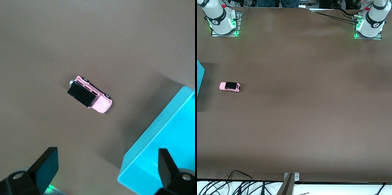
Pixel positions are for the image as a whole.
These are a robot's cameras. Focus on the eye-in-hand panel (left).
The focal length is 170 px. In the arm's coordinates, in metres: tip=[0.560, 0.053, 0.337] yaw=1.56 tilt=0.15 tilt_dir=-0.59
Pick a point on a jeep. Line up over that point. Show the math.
Jeep: at (89, 97)
Spot straight below the gripper: (125, 81)
Offset right in the image: about -0.096 m
Offset up in the image: about -0.033 m
Image right, in the arm's axes = (cos(yaw), sin(yaw)) = (cos(1.56), sin(1.56)) = (0.011, 1.000)
Image up, in the arm's axes = (-sin(yaw), cos(yaw)) = (-1.000, 0.011)
Move = offset right * image right + offset up * image up = -0.096 * (0.011, 1.000) + (-0.033) * (-1.000, 0.011) = (0.032, -0.096) m
New position = tip + move = (0.560, 0.053) + (0.032, -0.096) = (0.592, -0.043) m
Distance to move = sqrt(0.032^2 + (-0.096)^2) = 0.101 m
Lined up already (within 0.02 m)? 0.101 >= 0.02, so no
